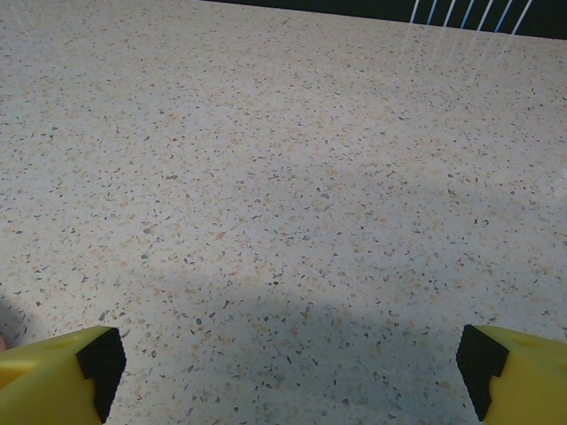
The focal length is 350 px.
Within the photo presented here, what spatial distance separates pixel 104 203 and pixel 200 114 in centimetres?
10.3

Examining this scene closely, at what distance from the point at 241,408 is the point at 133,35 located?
14.21 inches

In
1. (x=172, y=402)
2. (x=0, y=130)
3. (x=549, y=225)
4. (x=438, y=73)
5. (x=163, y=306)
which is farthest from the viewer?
(x=438, y=73)

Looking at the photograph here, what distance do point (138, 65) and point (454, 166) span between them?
0.929 ft

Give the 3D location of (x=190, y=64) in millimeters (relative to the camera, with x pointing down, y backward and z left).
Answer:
(-140, -318, 87)

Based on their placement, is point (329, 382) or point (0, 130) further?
point (0, 130)

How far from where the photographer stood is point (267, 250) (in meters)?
0.196

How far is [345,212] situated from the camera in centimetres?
21.5

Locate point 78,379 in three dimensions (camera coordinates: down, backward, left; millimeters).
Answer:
(36, -75, 45)

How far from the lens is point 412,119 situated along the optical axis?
0.276 m

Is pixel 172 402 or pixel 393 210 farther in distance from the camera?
pixel 393 210

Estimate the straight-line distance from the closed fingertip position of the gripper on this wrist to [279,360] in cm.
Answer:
7.4

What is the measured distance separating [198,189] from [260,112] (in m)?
0.092

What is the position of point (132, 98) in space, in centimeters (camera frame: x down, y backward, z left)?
(-9.7, -28.3, 12.5)

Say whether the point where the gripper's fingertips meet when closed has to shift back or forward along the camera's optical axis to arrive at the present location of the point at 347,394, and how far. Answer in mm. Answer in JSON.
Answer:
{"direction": "forward", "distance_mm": 58}

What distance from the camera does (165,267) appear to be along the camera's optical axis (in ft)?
0.615

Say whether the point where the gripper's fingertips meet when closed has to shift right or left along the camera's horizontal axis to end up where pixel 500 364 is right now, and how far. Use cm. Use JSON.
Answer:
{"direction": "right", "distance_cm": 4.7}

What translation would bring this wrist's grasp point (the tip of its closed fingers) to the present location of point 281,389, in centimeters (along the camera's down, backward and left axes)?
(4.2, -5.9, 0.3)

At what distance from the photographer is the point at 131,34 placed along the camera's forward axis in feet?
1.156

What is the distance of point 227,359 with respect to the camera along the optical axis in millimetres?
159

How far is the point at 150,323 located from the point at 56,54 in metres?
0.297

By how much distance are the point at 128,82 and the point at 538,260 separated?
32.9 centimetres

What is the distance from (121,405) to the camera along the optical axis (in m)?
0.146

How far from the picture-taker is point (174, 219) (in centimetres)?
20.8

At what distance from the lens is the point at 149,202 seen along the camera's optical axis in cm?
21.6

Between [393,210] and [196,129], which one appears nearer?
[393,210]

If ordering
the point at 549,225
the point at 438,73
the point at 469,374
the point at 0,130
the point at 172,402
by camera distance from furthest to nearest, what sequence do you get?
the point at 438,73 → the point at 0,130 → the point at 549,225 → the point at 172,402 → the point at 469,374
